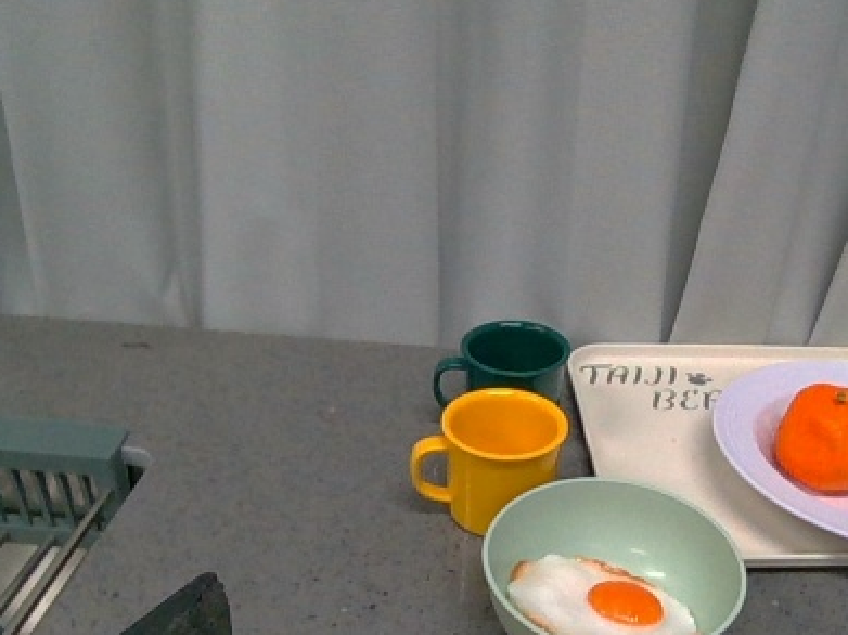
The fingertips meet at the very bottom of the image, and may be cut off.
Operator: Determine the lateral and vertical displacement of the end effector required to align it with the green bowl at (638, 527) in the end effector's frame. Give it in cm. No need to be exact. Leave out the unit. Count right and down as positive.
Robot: 7, 23
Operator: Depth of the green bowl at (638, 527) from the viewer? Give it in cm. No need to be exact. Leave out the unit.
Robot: 51
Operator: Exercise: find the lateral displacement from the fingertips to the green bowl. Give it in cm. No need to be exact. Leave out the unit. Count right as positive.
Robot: 7
